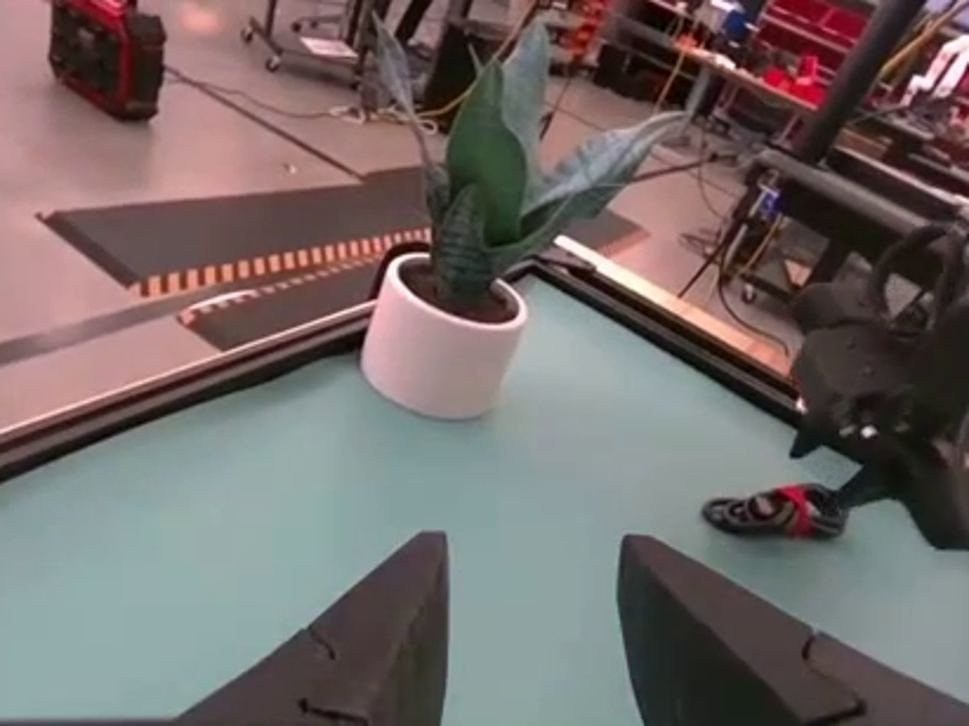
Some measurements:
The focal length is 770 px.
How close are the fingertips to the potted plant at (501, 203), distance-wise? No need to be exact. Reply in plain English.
The distance from the fingertips to the potted plant at (501, 203) is 37 cm.
